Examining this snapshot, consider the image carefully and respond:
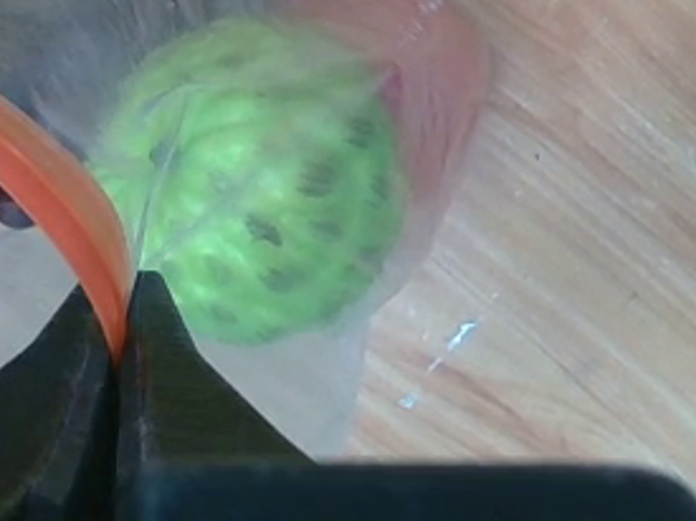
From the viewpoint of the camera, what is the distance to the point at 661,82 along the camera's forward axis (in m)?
0.36

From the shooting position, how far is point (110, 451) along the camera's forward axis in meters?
0.08

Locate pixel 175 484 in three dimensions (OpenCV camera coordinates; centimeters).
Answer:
(-0.6, 0.8, 3.4)

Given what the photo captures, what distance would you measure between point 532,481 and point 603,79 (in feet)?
1.12

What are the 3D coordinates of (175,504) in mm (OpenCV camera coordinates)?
(-6, 8, 33)

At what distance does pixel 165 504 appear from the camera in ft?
0.11

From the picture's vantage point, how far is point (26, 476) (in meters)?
0.07

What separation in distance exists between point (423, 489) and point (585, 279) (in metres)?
0.35

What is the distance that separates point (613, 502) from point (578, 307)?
1.156ft

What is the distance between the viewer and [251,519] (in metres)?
0.03

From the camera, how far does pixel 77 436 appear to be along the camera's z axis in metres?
0.08

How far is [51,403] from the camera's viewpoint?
0.09m

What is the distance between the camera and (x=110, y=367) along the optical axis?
0.345 ft

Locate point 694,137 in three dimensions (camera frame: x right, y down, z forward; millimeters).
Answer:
(119, -44, 367)

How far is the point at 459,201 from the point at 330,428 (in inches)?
3.89

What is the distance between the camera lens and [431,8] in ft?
1.15
